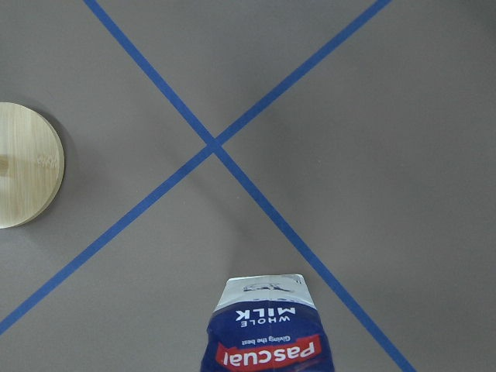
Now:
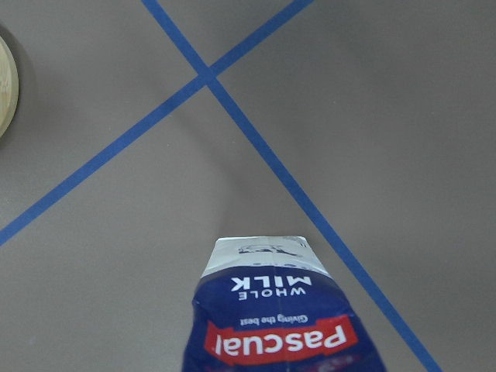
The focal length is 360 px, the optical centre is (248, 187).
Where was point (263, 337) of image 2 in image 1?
[258, 352]
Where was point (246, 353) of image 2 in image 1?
[246, 363]
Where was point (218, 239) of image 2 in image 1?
[229, 279]
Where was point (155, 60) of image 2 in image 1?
[172, 135]
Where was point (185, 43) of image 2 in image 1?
[195, 121]
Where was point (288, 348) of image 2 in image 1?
[275, 359]
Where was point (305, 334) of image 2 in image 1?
[288, 349]
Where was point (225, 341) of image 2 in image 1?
[231, 356]
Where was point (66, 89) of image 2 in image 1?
[101, 162]
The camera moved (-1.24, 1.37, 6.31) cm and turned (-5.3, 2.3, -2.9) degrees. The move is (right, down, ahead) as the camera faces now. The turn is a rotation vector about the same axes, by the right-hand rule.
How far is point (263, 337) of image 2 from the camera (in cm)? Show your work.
Same point in image 1: (258, 352)
Lens distortion: small
Corrected for the turn = (258, 352) rotated by (5.3, -2.3, 2.9) degrees = (236, 313)
Disparity in x = 236 − 263 = -27 px
Pixels from centre = 236 − 248 = -12 px
Depth = (focal length × move right − pixels from centre × move ahead) ÷ disparity = (360 × (-1.24) − (-12) × 6.31) ÷ (-27) = (-446.4 − (-75.72)) ÷ (-27) = -370.68 ÷ (-27) = 13.7 cm
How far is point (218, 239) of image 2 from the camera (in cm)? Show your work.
Same point in image 1: (229, 279)
Lens distortion: small
Corrected for the turn = (229, 279) rotated by (5.3, -2.3, 2.9) degrees = (211, 243)
Disparity in x = 211 − 218 = -7 px, too small to triangulate
Estimated depth ≈ 30.3 cm
